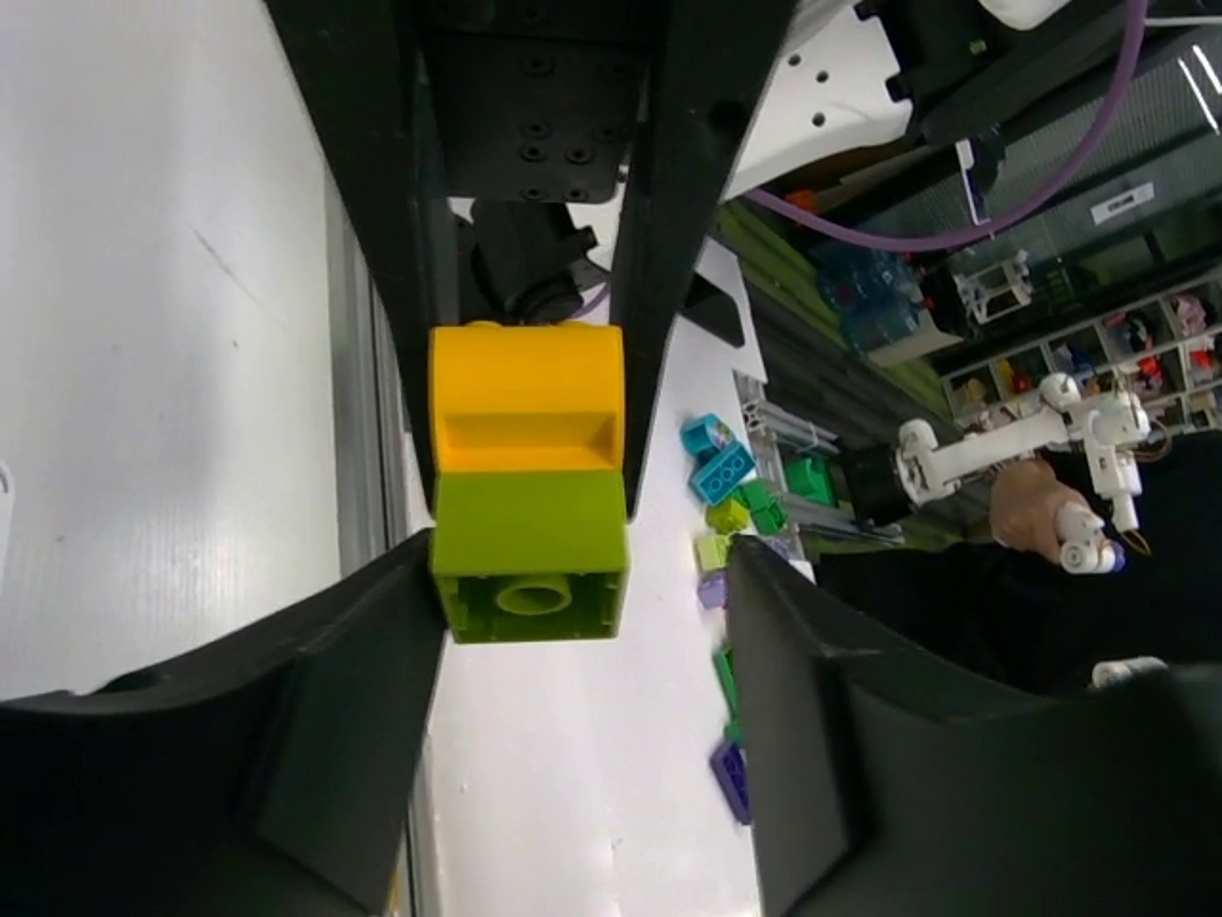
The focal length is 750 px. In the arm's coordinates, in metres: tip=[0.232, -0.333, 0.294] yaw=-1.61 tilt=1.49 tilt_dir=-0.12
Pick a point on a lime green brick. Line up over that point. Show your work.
Lime green brick: pixel (527, 564)
Spot straight below the gripper: (98, 746)
Gap right in the picture ~ -0.021 m, ignoring height (the point only appears right of the landing spot because of the viewpoint)
Gap up in the picture ~ -0.014 m, ignoring height (the point only appears above the landing spot because of the viewpoint)
Picture right, in the arm's axes = (cos(yaw), sin(yaw)) = (cos(-1.61), sin(-1.61)) = (-0.039, -0.999)
Picture up, in the arm's axes = (-sin(yaw), cos(yaw)) = (0.999, -0.039)
Move = gap right * picture right + gap up * picture up = -0.021 * (-0.039, -0.999) + (-0.014) * (0.999, -0.039) = (-0.013, 0.022) m
Goal = tip + move = (0.232, -0.333) + (-0.013, 0.022) = (0.219, -0.311) m
Distance to move = sqrt((-0.013)**2 + 0.022**2) = 0.026 m
Lined up before the move (within 0.02 m)? 0.026 >= 0.02, so no
